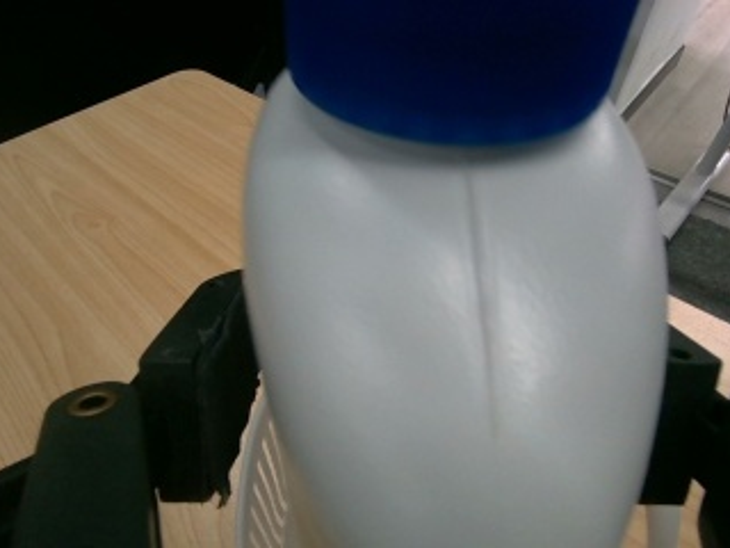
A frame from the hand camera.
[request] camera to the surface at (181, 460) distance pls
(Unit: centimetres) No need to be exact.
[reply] 7
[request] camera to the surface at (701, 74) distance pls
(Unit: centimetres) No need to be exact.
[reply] 180
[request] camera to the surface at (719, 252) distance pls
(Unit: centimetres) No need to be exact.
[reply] 119
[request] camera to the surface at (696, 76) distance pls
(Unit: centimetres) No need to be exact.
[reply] 180
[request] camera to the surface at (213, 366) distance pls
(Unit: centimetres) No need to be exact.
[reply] 7
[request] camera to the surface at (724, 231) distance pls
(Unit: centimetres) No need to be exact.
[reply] 124
